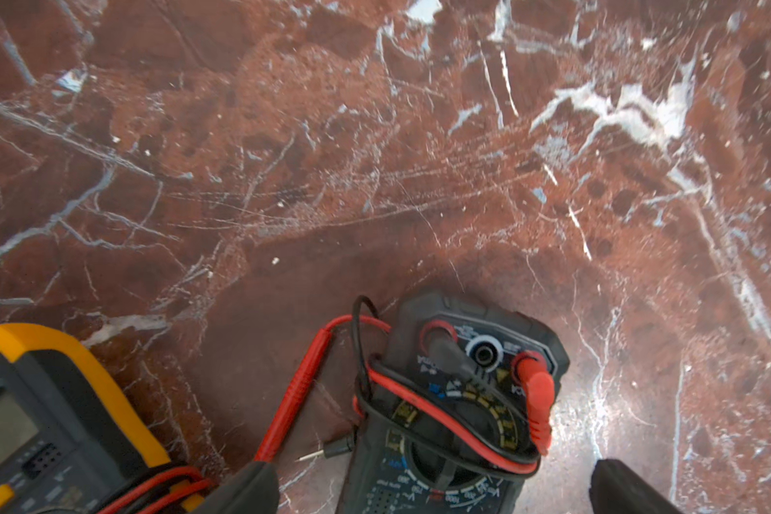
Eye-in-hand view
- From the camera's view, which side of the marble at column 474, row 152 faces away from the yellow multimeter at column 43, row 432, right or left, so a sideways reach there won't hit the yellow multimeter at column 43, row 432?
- Right
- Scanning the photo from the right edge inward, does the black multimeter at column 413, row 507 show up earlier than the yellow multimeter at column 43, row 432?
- Yes
